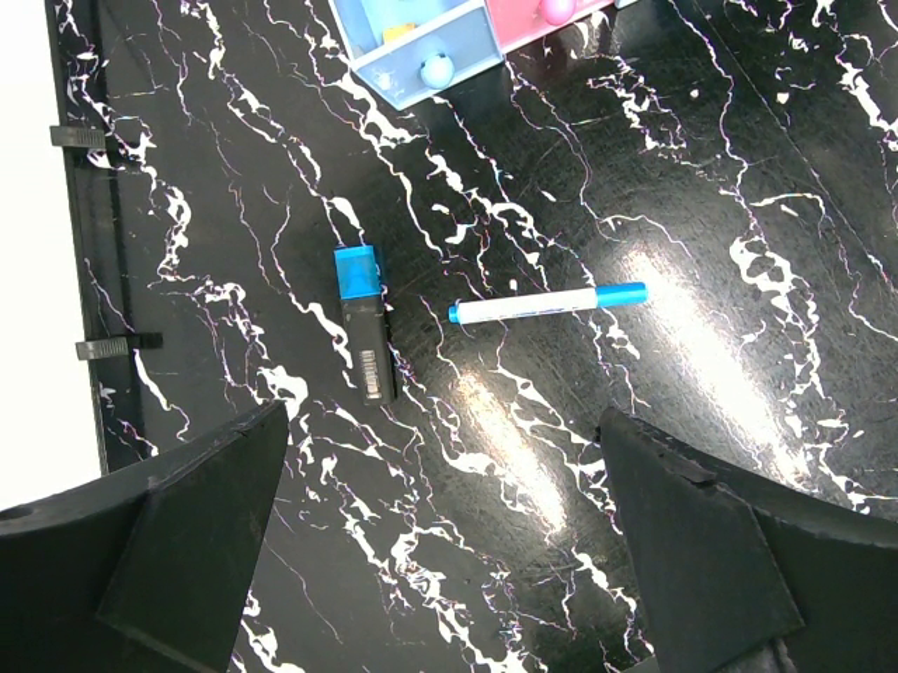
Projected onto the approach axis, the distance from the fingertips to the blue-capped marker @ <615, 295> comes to 16 cm.
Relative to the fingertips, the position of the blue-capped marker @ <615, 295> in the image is higher.
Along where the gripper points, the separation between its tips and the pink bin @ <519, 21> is 28 cm.
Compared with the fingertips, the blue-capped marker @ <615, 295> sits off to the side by 10 cm right.
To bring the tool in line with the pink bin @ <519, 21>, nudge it right.
